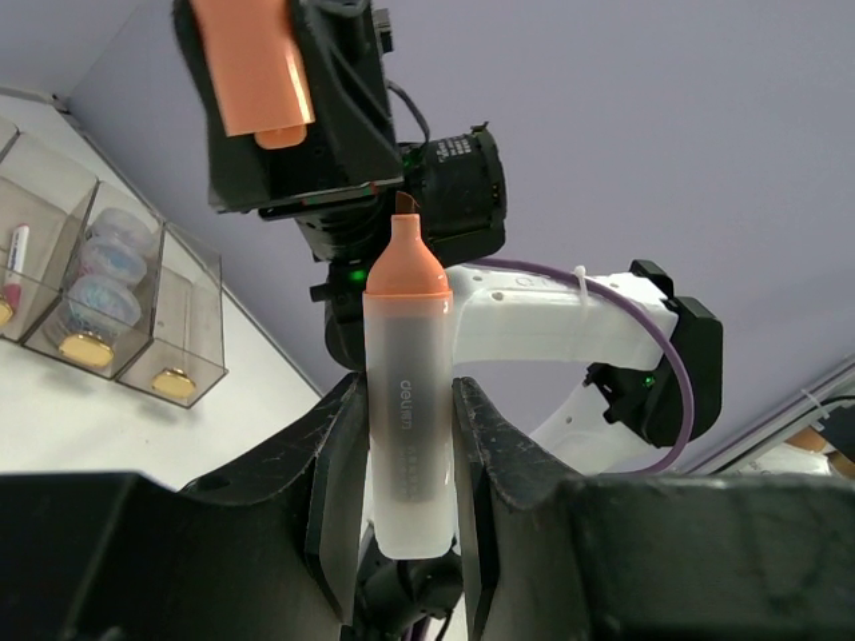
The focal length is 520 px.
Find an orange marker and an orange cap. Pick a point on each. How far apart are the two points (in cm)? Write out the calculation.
Orange marker: pixel (408, 293), depth ≈ 13.4 cm
Orange cap: pixel (254, 56), depth ≈ 13.4 cm
Gap across the image ≈ 7.3 cm
Depth gap = 13.4 - 13.4 = 0.0 cm
Total distance = √(gap across the image² + depth gap²) = √(7.3² + 0.0²) = 7.3 cm
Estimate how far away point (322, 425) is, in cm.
10.3
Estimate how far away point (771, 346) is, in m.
0.70
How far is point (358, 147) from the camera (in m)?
0.18
